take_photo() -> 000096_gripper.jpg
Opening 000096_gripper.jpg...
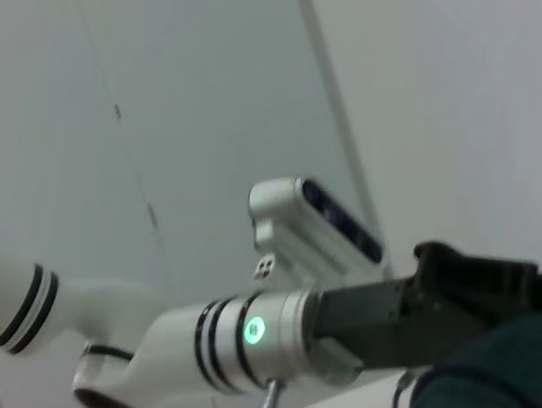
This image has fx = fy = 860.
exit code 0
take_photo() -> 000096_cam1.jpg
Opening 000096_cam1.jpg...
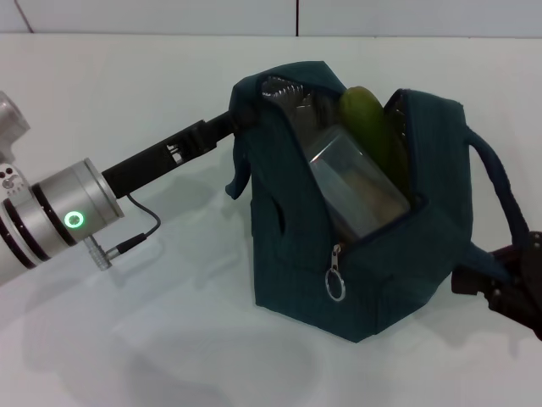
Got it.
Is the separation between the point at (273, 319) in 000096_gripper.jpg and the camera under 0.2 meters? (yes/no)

no

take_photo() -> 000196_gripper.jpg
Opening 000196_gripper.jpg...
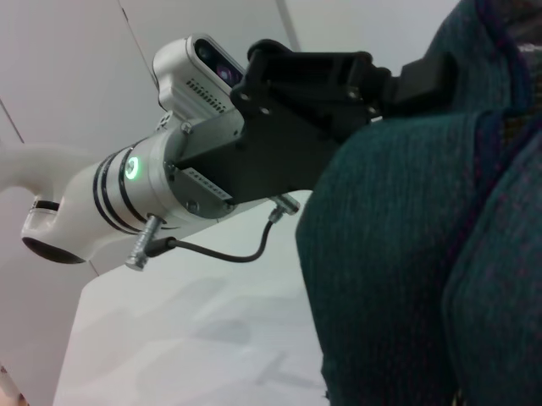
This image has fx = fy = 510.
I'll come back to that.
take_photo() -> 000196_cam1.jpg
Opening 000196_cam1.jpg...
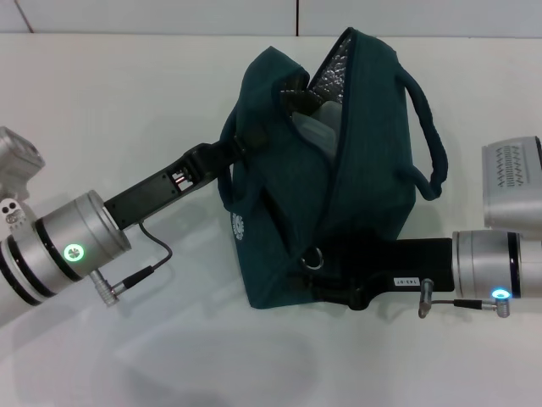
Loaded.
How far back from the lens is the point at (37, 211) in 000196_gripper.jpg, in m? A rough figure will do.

0.4

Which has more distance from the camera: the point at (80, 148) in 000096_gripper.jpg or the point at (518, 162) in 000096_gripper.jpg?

point at (80, 148) in 000096_gripper.jpg

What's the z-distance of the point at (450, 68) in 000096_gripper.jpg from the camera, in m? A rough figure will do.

1.1

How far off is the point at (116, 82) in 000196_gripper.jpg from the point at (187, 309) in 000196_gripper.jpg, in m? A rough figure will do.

1.0

